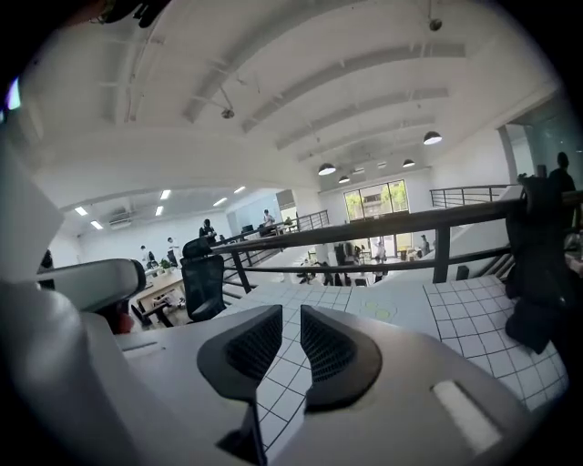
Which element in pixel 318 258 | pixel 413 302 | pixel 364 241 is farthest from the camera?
pixel 318 258

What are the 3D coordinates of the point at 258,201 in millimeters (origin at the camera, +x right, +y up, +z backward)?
(-1424, 1433, -5602)

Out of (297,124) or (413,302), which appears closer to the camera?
(413,302)

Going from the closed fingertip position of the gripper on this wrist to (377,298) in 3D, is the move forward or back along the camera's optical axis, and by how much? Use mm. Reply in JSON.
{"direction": "forward", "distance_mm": 339}

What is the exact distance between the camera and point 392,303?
1.283 ft

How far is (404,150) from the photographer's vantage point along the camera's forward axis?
4077 millimetres

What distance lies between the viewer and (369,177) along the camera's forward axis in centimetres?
516.4

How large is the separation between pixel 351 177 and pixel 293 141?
3044 millimetres

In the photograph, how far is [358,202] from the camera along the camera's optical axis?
5753mm

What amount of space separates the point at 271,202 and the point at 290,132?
271.9cm

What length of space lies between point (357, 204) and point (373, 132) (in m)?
3.036

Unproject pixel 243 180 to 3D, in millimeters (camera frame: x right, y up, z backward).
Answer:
(-1210, 1376, -3199)

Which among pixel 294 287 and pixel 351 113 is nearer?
pixel 294 287

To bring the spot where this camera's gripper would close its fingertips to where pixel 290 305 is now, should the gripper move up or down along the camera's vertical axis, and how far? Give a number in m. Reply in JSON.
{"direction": "down", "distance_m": 0.252}

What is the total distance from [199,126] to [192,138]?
306 mm

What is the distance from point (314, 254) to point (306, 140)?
5.400 m

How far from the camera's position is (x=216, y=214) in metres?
6.005

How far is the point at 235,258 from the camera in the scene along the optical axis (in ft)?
3.867

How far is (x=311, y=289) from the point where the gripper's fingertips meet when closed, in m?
0.583

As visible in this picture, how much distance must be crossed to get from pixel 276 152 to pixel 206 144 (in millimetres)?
2515

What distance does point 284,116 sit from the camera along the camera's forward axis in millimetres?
2881

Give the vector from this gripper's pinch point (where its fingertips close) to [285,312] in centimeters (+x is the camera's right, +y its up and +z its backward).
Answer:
(-2.0, -26.4, -41.4)

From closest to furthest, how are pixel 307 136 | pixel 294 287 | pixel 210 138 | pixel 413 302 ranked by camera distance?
pixel 413 302
pixel 294 287
pixel 210 138
pixel 307 136

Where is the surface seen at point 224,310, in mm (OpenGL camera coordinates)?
(-341, -381, -603)

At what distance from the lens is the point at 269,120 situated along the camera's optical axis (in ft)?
9.595

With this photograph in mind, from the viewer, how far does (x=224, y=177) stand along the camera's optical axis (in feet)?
9.062
